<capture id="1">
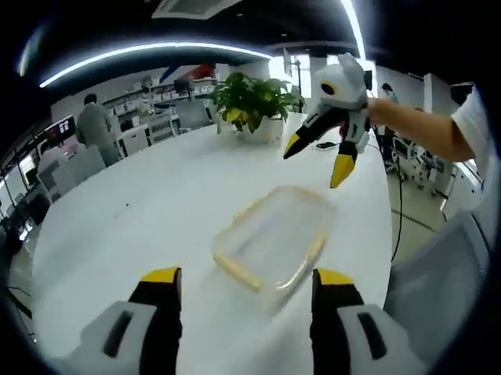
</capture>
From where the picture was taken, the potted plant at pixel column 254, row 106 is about 57 centimeters away.
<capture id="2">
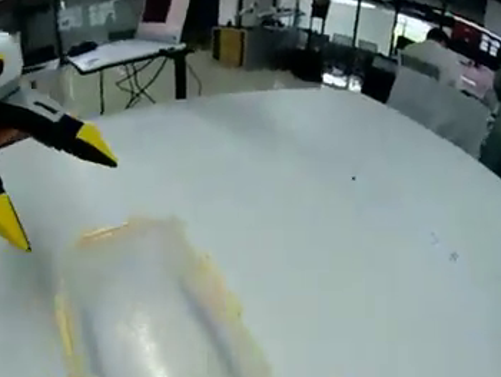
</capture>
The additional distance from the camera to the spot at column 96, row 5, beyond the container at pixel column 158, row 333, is 417 centimeters.
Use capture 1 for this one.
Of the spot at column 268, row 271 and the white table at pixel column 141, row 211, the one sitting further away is the white table at pixel column 141, row 211.
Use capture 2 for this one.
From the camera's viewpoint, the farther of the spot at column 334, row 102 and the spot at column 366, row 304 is the spot at column 334, row 102.
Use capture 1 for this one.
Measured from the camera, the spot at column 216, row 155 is 63 centimeters away.
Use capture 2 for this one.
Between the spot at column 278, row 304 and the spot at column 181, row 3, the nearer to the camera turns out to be the spot at column 278, row 304.
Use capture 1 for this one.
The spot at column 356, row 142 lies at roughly 18 centimeters from the camera.
